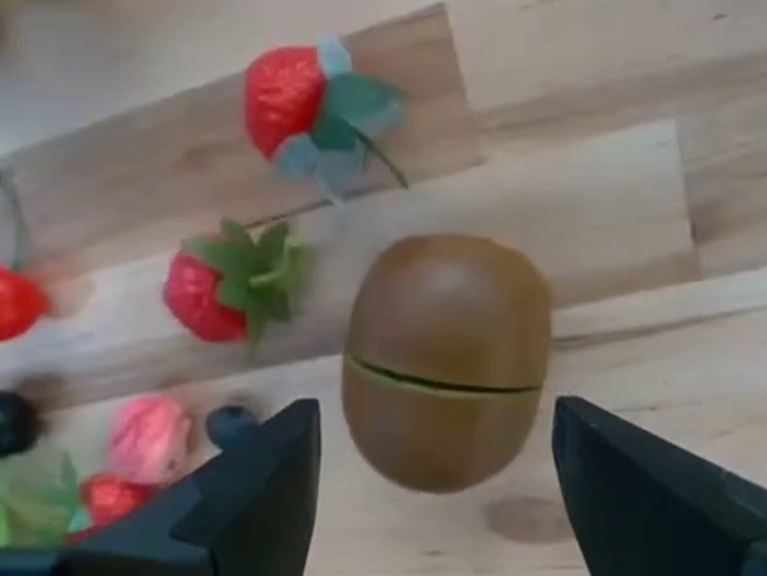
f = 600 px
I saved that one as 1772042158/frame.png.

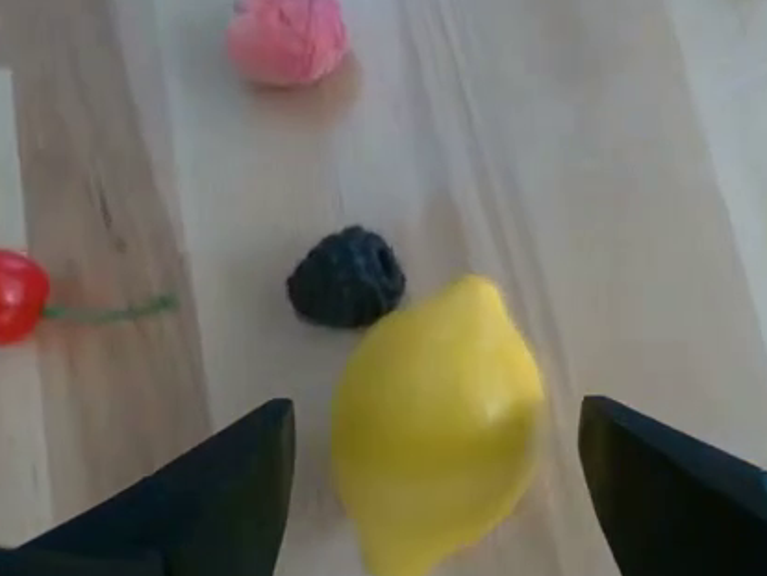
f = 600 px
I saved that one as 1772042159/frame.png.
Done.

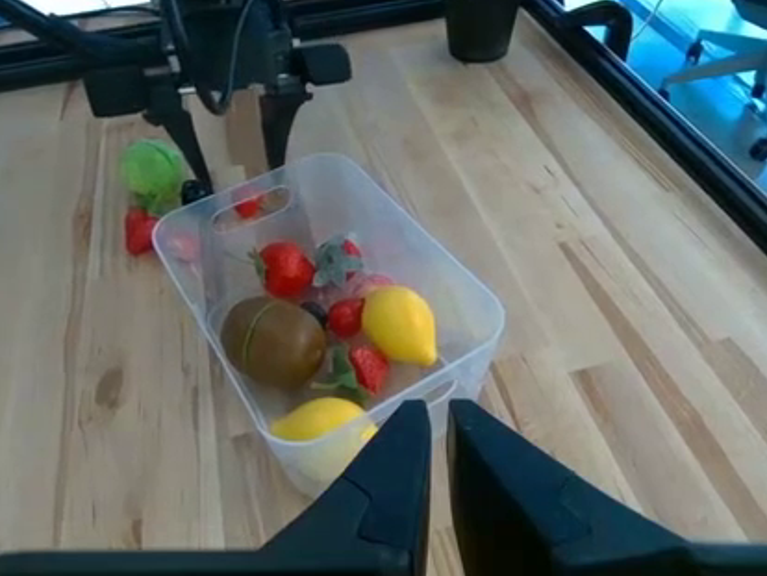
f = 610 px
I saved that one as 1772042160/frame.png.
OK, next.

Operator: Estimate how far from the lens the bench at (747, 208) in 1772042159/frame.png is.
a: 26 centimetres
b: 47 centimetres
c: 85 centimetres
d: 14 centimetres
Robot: d
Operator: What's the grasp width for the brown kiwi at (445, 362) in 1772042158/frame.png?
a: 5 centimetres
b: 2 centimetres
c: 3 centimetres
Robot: a
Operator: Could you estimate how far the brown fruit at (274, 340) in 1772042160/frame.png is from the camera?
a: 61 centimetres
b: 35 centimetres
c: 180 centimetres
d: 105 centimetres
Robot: b
